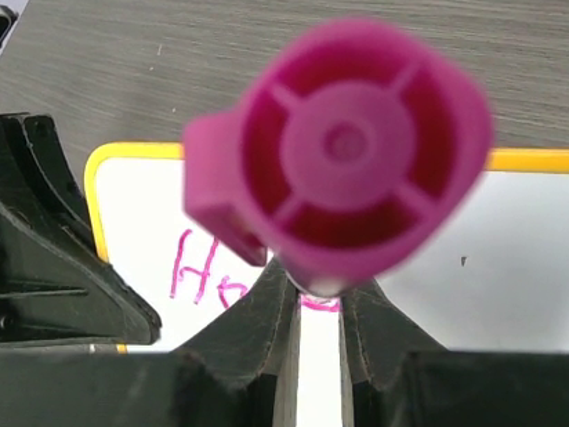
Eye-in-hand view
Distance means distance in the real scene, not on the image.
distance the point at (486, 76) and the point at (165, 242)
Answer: Approximately 20.1 centimeters.
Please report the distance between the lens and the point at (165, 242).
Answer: Approximately 22.2 centimeters.
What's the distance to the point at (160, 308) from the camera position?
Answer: Approximately 23.6 centimeters.
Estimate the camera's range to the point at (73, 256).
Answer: Approximately 24.1 centimeters.
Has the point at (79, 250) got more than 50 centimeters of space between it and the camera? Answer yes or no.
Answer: No.
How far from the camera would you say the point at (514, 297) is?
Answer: Approximately 15.4 centimeters.
